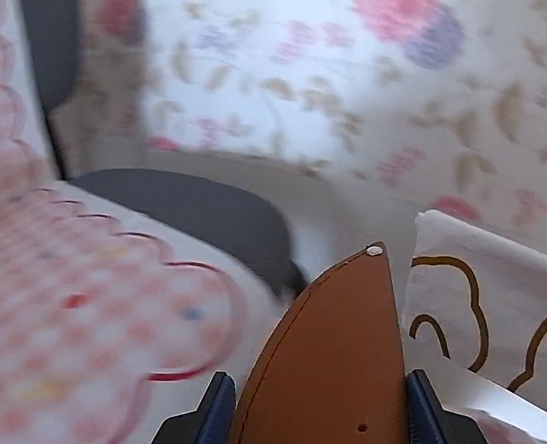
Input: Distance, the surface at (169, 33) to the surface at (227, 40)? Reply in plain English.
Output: From the surface at (169, 33) to the surface at (227, 40) it is 11.9cm.
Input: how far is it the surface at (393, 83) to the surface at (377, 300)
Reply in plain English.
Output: Straight-line distance, the surface at (393, 83) to the surface at (377, 300): 42.5cm.
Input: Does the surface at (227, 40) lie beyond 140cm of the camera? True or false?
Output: False
